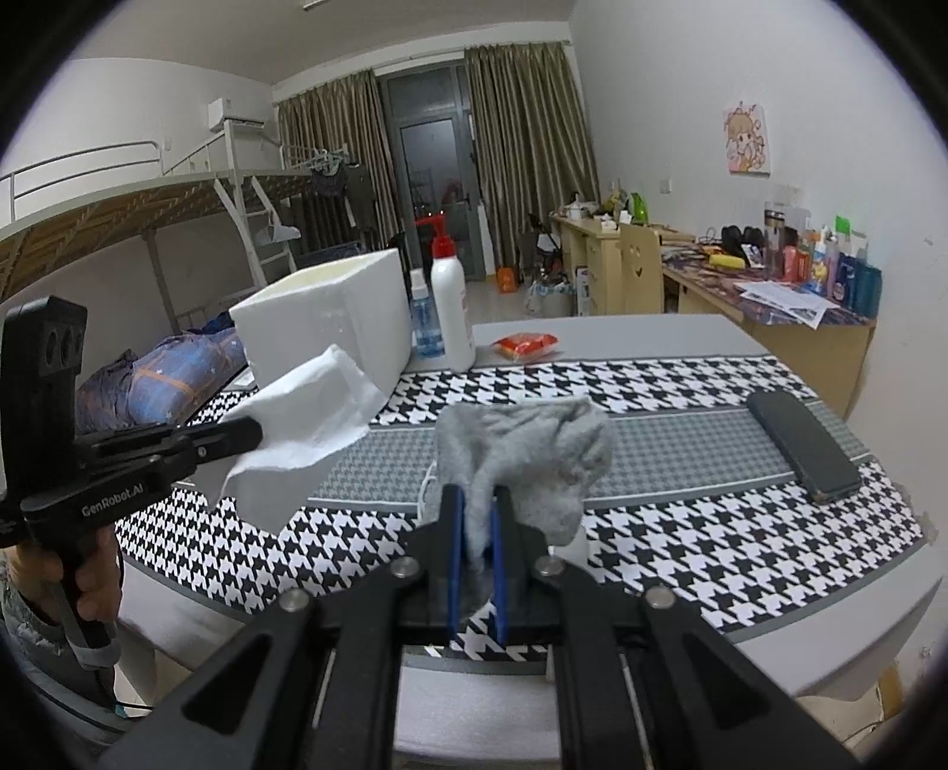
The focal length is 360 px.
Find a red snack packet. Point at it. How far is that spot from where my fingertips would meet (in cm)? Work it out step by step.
Where the fingertips would meet: pixel (478, 503), depth: about 12.9 cm
Red snack packet: pixel (528, 346), depth: about 45.7 cm
Forward = object depth - fingertip depth = 45.7 - 12.9 = 32.8 cm
Right of the fingertips: about 6.7 cm
Down from the fingertips: about -11.0 cm
Total distance = sqrt(forward^2 + right^2 + down^2) = sqrt(32.8^2 + 6.7^2 + (-11.0)^2) = 35.2 cm
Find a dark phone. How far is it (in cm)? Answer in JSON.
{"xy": [785, 415], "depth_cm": 27.5}
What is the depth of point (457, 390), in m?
0.430
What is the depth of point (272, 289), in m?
0.413
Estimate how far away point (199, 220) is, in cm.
206.4
